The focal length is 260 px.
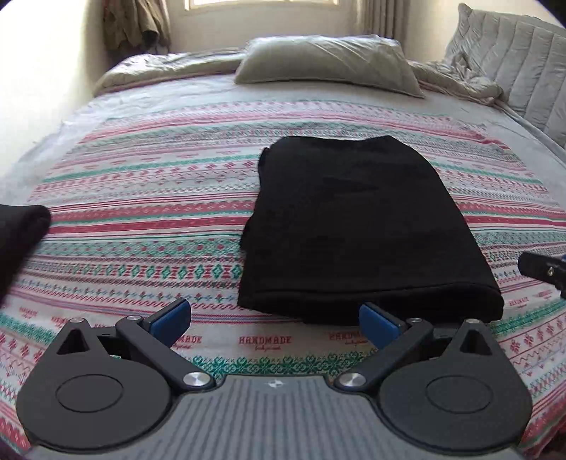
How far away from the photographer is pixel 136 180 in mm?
340

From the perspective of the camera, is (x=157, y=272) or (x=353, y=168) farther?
(x=353, y=168)

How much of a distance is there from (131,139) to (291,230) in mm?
403

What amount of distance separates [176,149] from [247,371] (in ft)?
1.185

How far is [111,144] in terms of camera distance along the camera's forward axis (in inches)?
16.90

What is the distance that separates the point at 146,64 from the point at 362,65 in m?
0.984

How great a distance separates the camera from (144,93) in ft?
2.355

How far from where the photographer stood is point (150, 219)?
0.280m

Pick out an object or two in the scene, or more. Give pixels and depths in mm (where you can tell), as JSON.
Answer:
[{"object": "patterned blanket", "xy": [149, 198], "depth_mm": 306}, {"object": "black pants", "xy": [354, 226]}, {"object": "grey pillow", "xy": [329, 64], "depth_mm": 682}]

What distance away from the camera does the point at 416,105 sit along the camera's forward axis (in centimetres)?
62.9

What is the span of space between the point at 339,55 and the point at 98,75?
1867 millimetres

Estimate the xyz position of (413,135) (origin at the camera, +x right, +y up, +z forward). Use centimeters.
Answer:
(28.2, 21.9, 45.8)

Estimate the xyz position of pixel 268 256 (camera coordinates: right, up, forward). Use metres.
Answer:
(-0.006, -0.012, 0.214)

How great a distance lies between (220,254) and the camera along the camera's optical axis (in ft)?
0.806

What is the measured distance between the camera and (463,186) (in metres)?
0.338

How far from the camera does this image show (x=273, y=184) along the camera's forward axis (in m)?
0.279

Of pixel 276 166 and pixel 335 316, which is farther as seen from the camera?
pixel 276 166

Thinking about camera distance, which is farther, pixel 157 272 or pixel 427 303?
pixel 157 272
